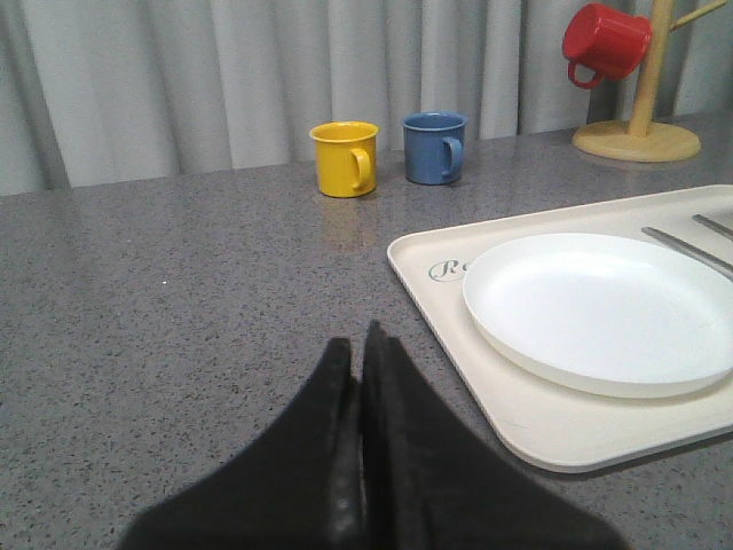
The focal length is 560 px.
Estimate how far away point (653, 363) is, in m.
0.351
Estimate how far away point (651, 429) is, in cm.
30.8
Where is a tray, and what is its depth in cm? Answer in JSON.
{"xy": [561, 429], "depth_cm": 31.0}
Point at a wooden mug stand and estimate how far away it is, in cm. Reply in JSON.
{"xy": [639, 140], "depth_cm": 72.6}
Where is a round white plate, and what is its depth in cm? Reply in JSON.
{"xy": [601, 314], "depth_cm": 40.2}
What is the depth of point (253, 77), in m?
0.696
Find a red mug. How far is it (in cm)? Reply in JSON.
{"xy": [607, 40], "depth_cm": 63.8}
